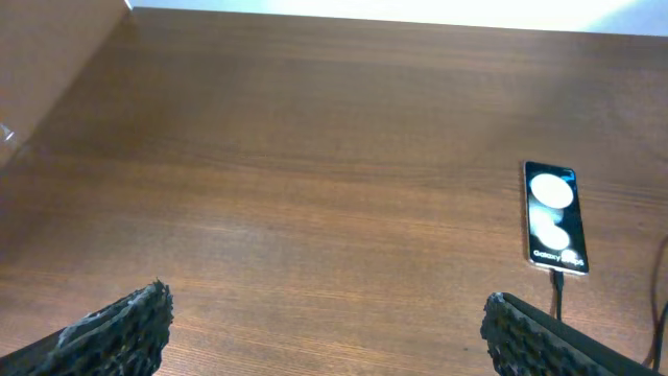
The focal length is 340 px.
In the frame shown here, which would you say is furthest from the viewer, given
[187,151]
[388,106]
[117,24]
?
[117,24]

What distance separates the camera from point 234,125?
56.2 centimetres

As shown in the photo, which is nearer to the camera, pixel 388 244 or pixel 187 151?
pixel 388 244

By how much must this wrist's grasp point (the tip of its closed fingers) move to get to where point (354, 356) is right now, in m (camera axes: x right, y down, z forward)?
(0.023, 0.154, 0.281)

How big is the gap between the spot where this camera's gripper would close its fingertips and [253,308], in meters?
0.342

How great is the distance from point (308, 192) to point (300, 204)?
0.073ft

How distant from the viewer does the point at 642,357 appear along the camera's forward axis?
14.69 inches

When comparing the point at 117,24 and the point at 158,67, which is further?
the point at 117,24

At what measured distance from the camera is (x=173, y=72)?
0.637 m

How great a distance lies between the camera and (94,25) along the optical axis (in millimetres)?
672

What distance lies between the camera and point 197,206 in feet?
1.576

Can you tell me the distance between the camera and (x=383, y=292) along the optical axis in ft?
1.357

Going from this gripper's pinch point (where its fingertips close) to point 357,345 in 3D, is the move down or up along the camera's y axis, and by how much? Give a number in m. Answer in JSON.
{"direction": "down", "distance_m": 0.144}

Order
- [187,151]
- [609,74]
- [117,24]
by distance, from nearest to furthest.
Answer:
[187,151] → [609,74] → [117,24]

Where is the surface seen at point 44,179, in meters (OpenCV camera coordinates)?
(-0.438, -0.014, 0.506)

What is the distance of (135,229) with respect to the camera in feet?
1.511

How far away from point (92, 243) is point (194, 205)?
13.9cm

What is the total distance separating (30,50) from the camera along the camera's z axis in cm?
55.0

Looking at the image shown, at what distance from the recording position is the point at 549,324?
7.4 centimetres

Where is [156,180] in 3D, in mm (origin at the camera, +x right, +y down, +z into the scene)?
(-267, -12, 504)

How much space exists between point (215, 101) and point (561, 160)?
574mm

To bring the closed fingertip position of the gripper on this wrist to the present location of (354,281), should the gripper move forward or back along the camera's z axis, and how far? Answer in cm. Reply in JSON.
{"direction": "forward", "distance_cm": 32.6}

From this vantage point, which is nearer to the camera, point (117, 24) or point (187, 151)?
point (187, 151)

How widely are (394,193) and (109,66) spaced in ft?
1.954

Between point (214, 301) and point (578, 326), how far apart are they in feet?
1.413

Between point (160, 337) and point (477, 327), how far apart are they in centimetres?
38.8

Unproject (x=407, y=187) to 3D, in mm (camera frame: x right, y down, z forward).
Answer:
(106, -1, 495)
